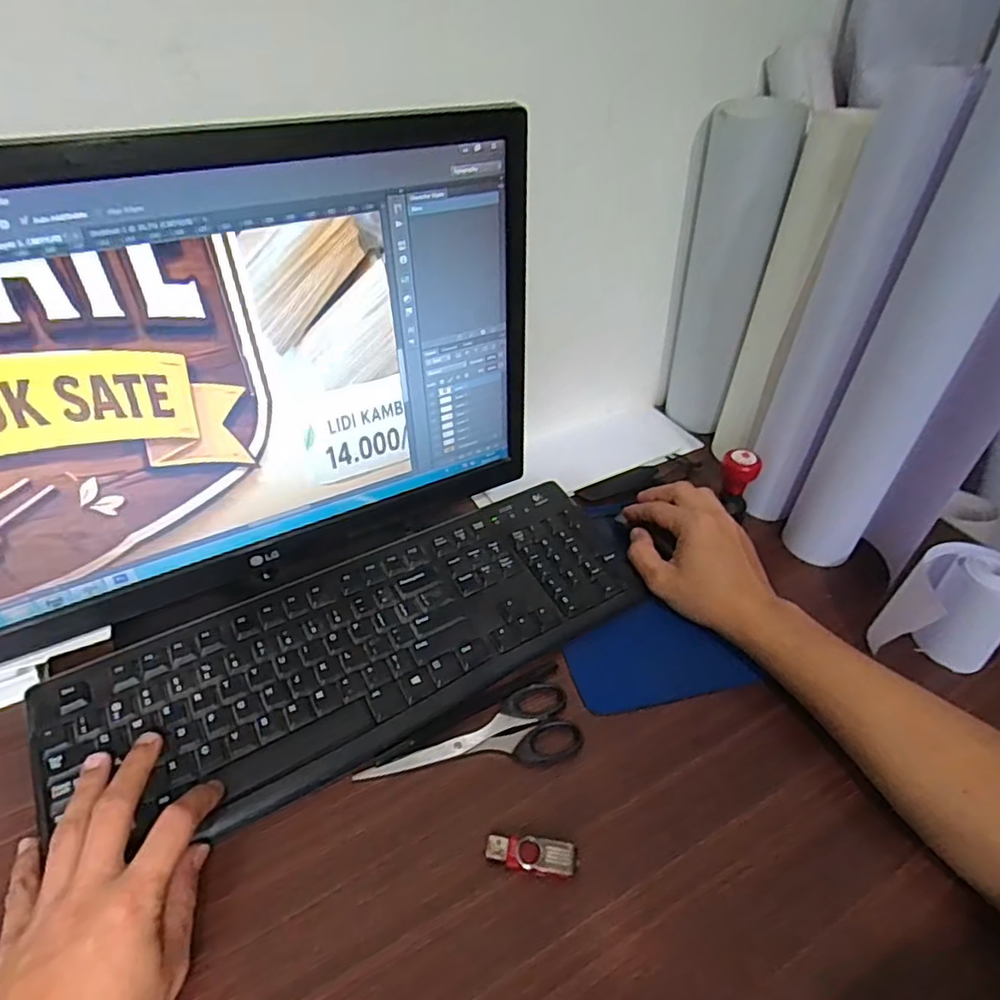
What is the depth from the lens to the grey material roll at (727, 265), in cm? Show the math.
Edges: (763, 96), (672, 421)
Actual span parallel to the image plane: about 34.1 cm
Apparent span = sqrt((763 - 672)^2 + (421 - 96)^2) = 337 px
Focal length: about 610 px
Depth = focal length * actual span / apparent span = 610 * 34.1 / 337 = 61.7 cm
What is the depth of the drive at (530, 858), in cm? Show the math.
Edges: (484, 848), (577, 862)
Actual span parallel to the image plane: about 5.6 cm
Apparent span = sqrt((577 - 484)^2 + (862 - 848)^2) = 94 px
Depth = focal length * actual span / apparent span = 610 * 5.6 / 94 = 36.3 cm
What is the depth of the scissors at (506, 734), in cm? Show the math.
Edges: (354, 781), (552, 683)
Actual span parallel to the image plane: about 15.1 cm
Apparent span = sqrt((552 - 354)^2 + (781 - 683)^2) = 221 px
Depth = focal length * actual span / apparent span = 610 * 15.1 / 221 = 41.7 cm
